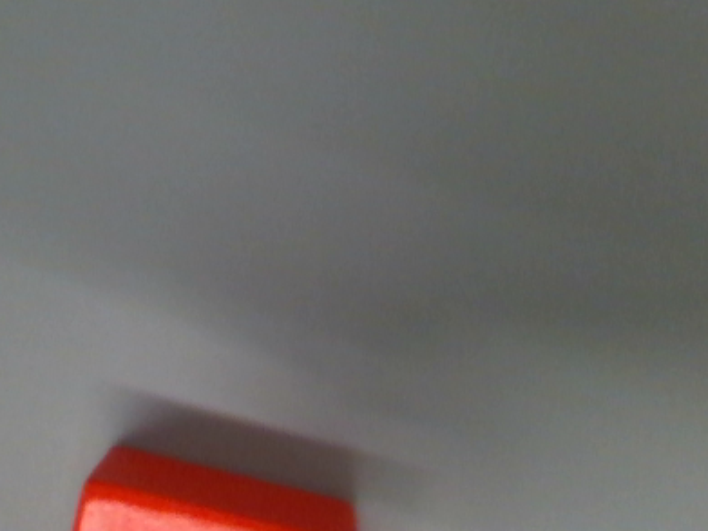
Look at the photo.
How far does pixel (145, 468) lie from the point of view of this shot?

180 millimeters

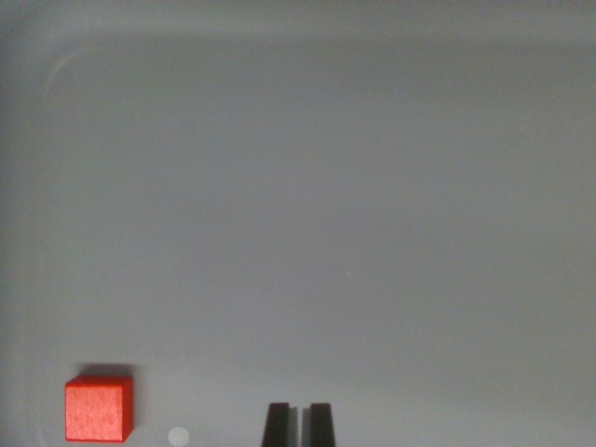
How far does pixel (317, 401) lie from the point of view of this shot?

432 millimeters

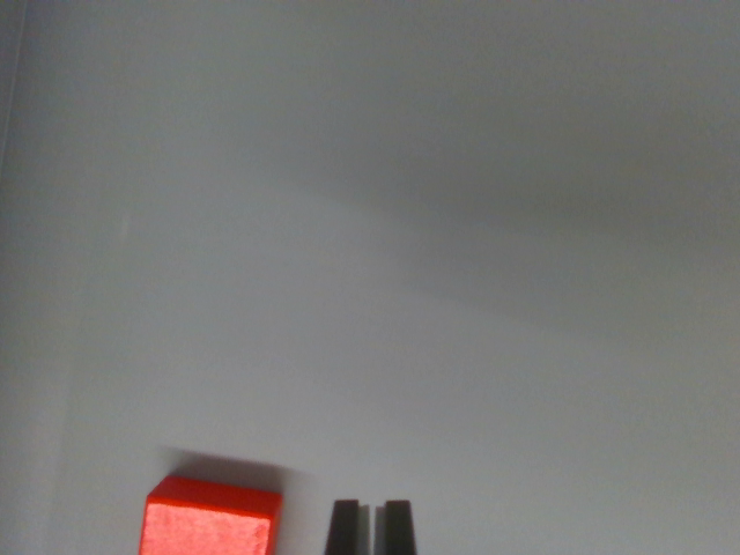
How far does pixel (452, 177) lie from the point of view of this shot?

251 millimeters

